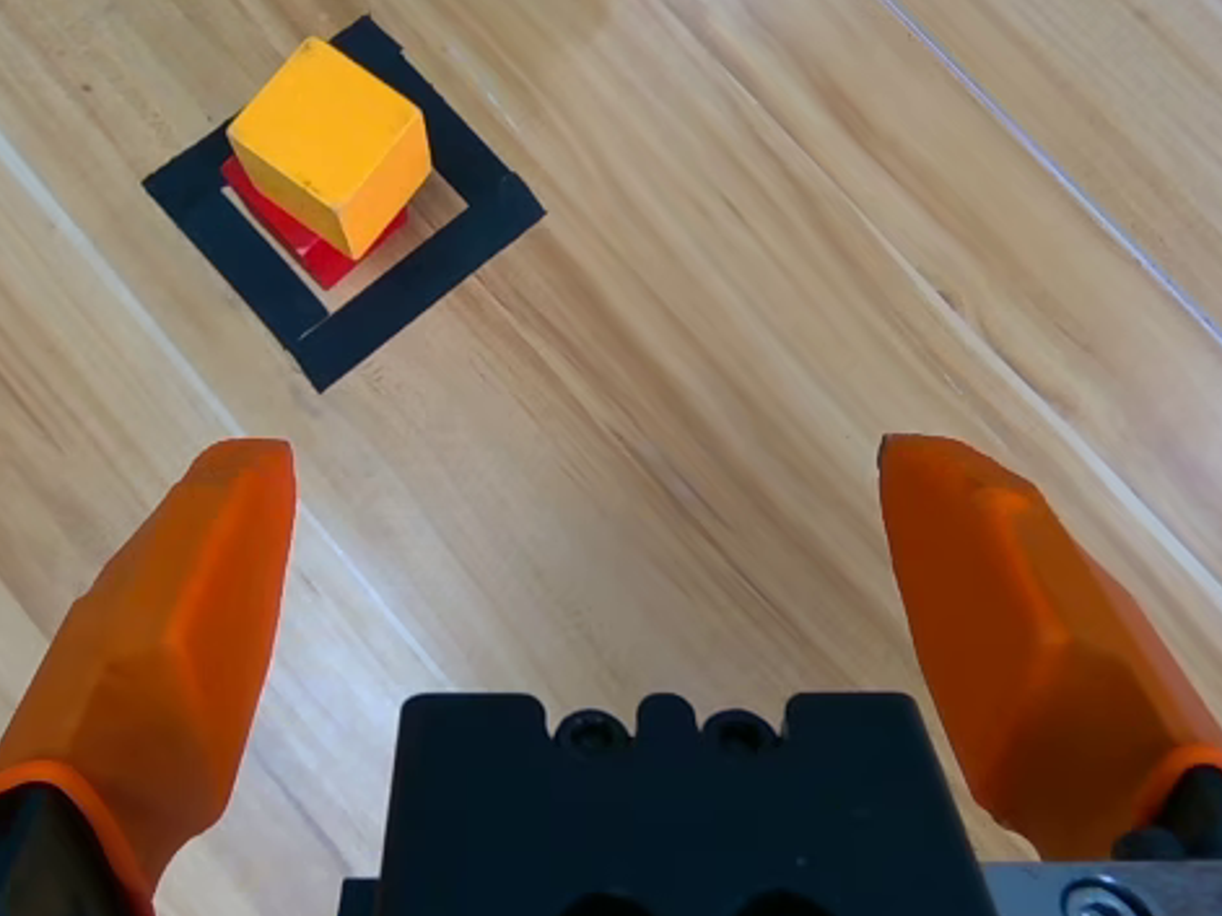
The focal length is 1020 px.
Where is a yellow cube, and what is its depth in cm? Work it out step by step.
Pixel: (328, 141)
Endpoints: (266, 89), (406, 204)
Size in pixels = sqrt((406 - 266)^2 + (204 - 89)^2) = 181 px
Actual size: about 5.3 cm
Distance from the camera = focal length * actual size / size in pixels = 1020 * 5.3 / 181 = 29.9 cm
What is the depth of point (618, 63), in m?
0.375
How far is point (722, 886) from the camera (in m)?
0.068
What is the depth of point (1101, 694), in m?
0.098
